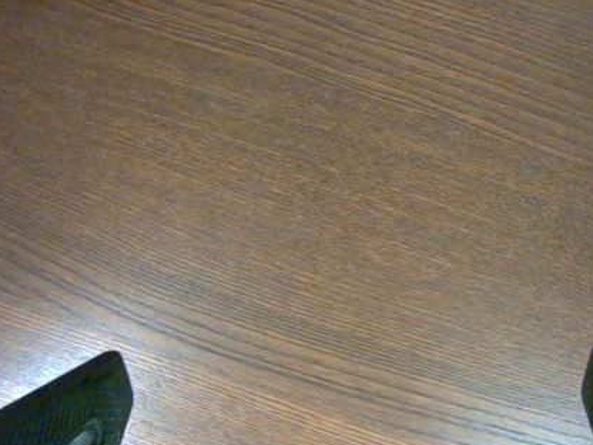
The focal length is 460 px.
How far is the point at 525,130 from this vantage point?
0.770ft

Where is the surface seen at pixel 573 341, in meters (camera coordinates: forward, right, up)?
(0.234, 0.150, -0.065)

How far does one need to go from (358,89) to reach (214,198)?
10.2 cm

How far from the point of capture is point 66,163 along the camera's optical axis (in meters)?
0.287

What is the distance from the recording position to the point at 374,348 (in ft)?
0.841

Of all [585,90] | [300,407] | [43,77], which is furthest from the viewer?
[43,77]

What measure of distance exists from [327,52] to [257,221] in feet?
0.335

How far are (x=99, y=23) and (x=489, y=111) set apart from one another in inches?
8.97

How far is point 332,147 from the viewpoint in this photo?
25.6 cm

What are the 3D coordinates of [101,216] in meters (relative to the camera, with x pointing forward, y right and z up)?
(0.284, -0.111, 0.004)

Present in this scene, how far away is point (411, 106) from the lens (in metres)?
0.246

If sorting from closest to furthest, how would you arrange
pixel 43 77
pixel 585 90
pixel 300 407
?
pixel 585 90 → pixel 300 407 → pixel 43 77

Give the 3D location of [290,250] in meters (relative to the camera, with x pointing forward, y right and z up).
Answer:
(0.263, -0.003, -0.015)

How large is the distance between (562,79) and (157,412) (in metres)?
0.295

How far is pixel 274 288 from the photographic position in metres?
0.266

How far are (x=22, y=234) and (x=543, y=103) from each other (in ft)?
1.009

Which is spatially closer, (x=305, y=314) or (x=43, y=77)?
(x=305, y=314)

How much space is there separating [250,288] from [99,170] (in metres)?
0.111

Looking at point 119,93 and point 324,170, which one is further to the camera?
point 119,93

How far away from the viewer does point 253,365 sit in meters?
0.271

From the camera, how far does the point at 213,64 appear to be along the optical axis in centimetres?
26.7

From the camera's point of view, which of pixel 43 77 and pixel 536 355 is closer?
pixel 536 355

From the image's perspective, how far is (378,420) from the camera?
258 millimetres
